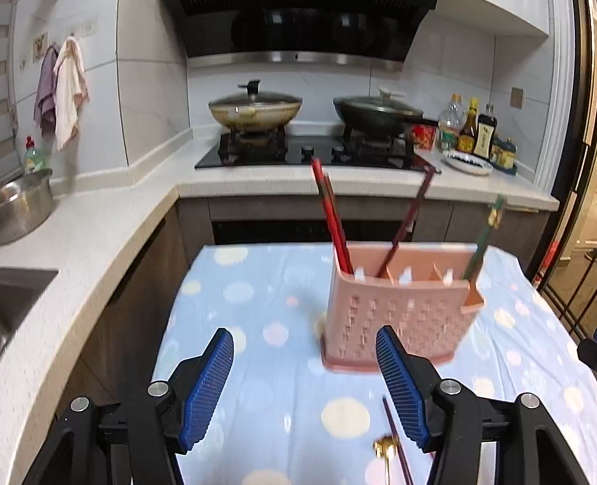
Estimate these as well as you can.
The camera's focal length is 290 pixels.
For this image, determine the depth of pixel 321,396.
11.6 inches
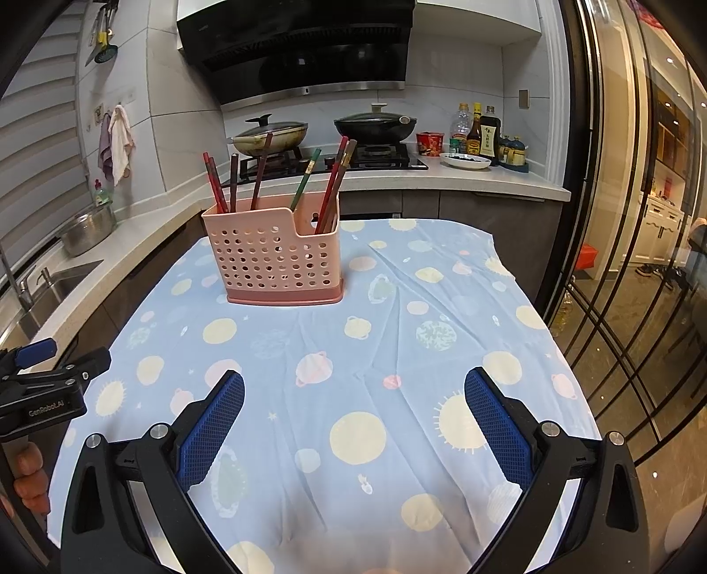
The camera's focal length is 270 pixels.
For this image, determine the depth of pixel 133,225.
26.7 inches
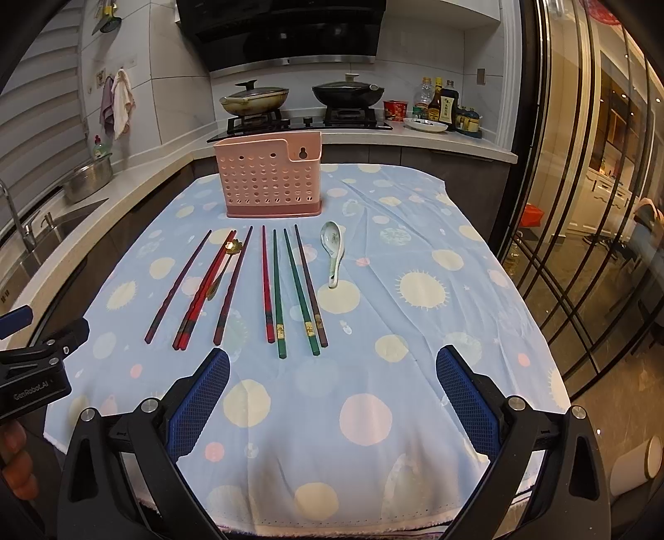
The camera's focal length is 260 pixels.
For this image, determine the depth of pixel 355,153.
33.3 inches
